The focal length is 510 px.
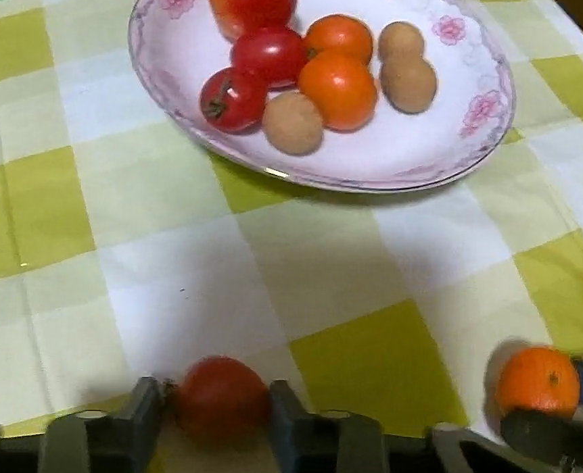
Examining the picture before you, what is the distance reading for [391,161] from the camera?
22.0cm

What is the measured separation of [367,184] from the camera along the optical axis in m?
0.180

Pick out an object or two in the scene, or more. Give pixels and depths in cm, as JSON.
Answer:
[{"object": "tomato", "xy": [221, 405], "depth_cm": 14.1}]

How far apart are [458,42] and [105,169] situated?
0.193m

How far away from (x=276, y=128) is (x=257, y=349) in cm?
8.5

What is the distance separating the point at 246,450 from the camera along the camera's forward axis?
0.158 metres

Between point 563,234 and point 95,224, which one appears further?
point 563,234

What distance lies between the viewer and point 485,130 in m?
0.213

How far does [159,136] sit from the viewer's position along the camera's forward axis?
0.216 metres

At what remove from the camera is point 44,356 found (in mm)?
159

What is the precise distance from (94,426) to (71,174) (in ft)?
0.426

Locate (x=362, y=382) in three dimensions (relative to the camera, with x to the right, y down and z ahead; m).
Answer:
(0.027, 0.052, 0.179)

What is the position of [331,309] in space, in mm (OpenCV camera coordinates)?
(15, 27, 191)

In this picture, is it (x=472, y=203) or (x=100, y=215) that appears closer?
(x=100, y=215)

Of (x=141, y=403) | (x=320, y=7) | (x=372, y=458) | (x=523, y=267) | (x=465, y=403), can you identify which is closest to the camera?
(x=372, y=458)

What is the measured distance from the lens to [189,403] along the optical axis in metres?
0.142

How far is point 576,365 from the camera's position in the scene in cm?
16.7

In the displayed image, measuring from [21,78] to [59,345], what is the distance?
0.145 metres
